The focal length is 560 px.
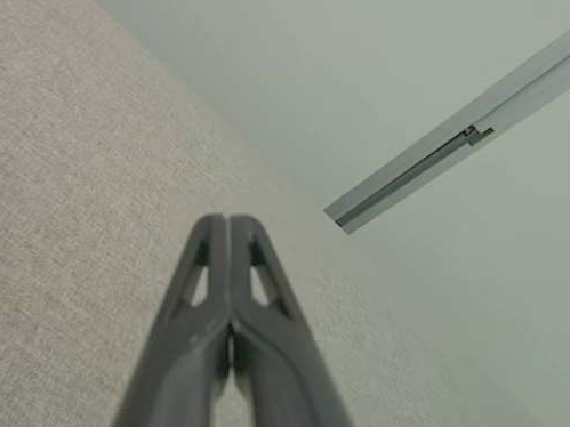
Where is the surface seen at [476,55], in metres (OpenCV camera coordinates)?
(0.237, -0.197, 0.703)

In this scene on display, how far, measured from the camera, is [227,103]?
74.0 centimetres

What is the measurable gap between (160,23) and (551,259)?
25.46 inches

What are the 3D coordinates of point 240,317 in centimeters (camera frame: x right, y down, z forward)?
(-0.7, 1.5, 8.3)

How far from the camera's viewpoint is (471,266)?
2.884 ft

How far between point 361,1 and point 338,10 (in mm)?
29

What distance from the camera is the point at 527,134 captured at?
0.764 metres

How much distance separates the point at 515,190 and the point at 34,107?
700mm

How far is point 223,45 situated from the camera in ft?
2.289

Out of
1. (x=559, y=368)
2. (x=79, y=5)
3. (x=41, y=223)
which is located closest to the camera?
(x=41, y=223)

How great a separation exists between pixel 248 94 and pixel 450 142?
11.07 inches

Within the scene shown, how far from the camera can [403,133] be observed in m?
0.763

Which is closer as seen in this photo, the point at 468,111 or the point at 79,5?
the point at 79,5

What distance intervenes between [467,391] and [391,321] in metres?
0.103

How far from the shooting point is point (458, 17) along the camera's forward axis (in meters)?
0.677

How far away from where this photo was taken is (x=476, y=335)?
37.10 inches

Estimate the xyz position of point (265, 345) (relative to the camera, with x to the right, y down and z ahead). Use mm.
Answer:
(-3, 18, 80)

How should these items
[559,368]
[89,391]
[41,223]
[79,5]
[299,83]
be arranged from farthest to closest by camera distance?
[559,368] > [299,83] > [79,5] > [41,223] > [89,391]

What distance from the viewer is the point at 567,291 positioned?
88.9 centimetres

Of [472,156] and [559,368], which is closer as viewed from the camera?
[472,156]

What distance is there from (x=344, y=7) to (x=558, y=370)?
2.248ft

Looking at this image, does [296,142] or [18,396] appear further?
[296,142]

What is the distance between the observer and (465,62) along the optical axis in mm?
708
